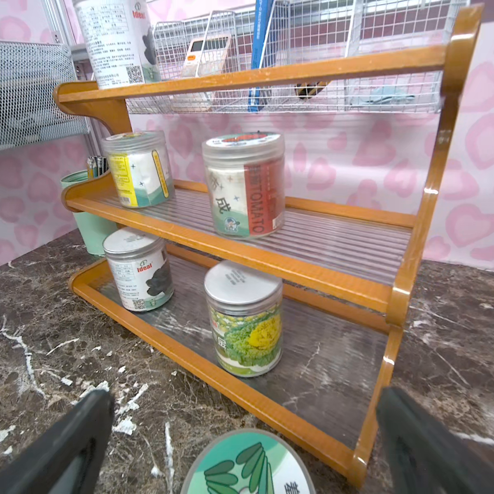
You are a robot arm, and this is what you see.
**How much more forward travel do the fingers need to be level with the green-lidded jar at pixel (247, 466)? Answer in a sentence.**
To be level with the green-lidded jar at pixel (247, 466), the gripper must still advance 1.6 inches.

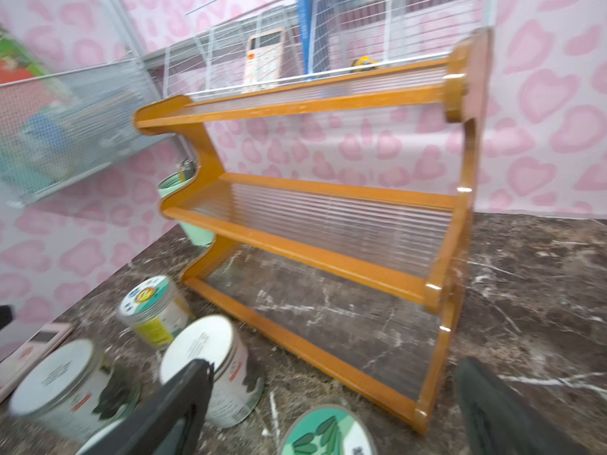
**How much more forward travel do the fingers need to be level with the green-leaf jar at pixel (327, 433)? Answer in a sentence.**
To be level with the green-leaf jar at pixel (327, 433), the gripper must still advance 2.3 inches.

